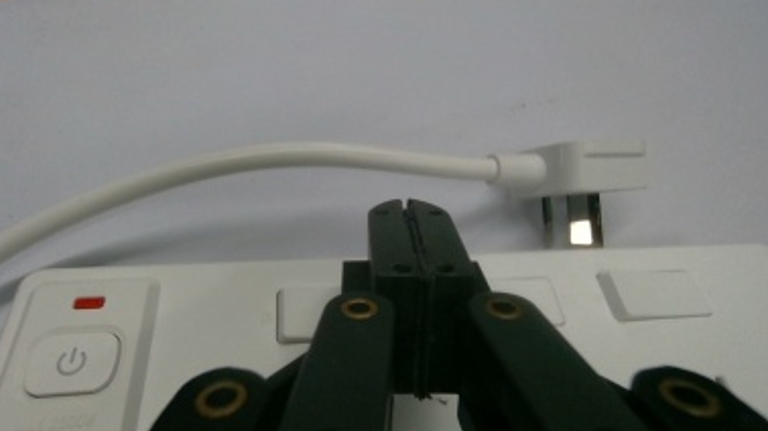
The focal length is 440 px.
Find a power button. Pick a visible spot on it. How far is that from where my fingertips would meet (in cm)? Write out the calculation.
Where the fingertips would meet: pixel (397, 243), depth ~ 11.4 cm
Power button: pixel (74, 358), depth ~ 9.6 cm
Ahead = object depth - fingertip depth = 9.6 - 11.4 = -1.8 cm
Right of the fingertips ~ -7.2 cm
Down from the fingertips ~ 2.4 cm
Straight-line distance = sqrt(ahead**2 + right**2 + down**2) = sqrt((-1.8)**2 + (-7.2)**2 + 2.4**2) = 7.8 cm
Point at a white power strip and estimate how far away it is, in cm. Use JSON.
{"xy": [116, 330], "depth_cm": 10.1}
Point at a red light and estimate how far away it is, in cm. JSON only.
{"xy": [86, 301], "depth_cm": 10.3}
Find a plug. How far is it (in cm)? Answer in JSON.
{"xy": [588, 167], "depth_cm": 13.5}
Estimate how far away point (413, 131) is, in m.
0.186
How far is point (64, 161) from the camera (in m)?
0.160
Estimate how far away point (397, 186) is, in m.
0.168
